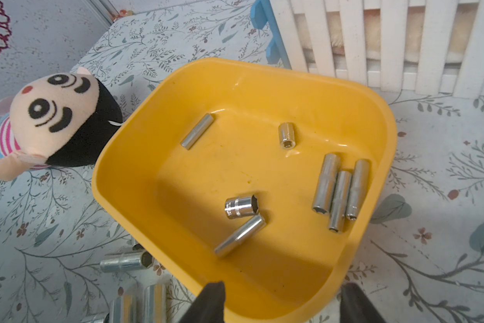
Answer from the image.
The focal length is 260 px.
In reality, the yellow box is 16.9 centimetres wide.
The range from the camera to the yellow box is 28.7 centimetres.
